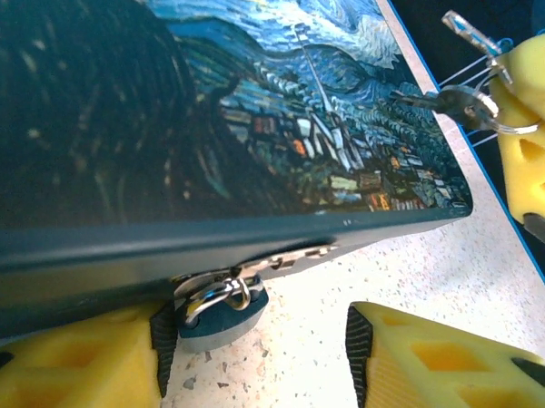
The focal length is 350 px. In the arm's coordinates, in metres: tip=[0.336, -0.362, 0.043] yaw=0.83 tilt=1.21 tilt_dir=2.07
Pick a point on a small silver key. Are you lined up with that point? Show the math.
Small silver key: pixel (459, 108)
Where the gripper would land if lowered vertically: (250, 322)
Gap right in the image: about 0.015 m
Gap up in the image: about 0.042 m
Image right, in the arm's axes = (cos(yaw), sin(yaw)) = (cos(0.83), sin(0.83)) = (0.675, 0.738)
Image up, in the arm's axes = (-sin(yaw), cos(yaw)) = (-0.738, 0.675)
Move = gap right * image right + gap up * image up = 0.015 * (0.675, 0.738) + 0.042 * (-0.738, 0.675) = (-0.021, 0.039) m
New position = tip + move = (0.336, -0.362) + (-0.021, 0.039) = (0.315, -0.323) m
Length of the move = sqrt((-0.021)^2 + 0.039^2) = 0.044 m
Lined up (within 0.02 m)? 0.044 >= 0.02, so no
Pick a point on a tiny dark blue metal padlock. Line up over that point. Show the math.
Tiny dark blue metal padlock: pixel (223, 315)
Where the gripper would land if lowered vertically: (250, 322)
Gap right in the image: about -0.008 m
Gap up in the image: about 0.000 m
Image right, in the arm's axes = (cos(yaw), sin(yaw)) = (cos(0.83), sin(0.83)) = (0.675, 0.738)
Image up, in the arm's axes = (-sin(yaw), cos(yaw)) = (-0.738, 0.675)
Move = gap right * image right + gap up * image up = -0.008 * (0.675, 0.738) + 0.000 * (-0.738, 0.675) = (-0.005, -0.006) m
New position = tip + move = (0.336, -0.362) + (-0.005, -0.006) = (0.331, -0.368) m
Length of the move = sqrt((-0.005)^2 + (-0.006)^2) = 0.008 m
Lined up before moving (within 0.02 m)? 0.008 < 0.02, so yes
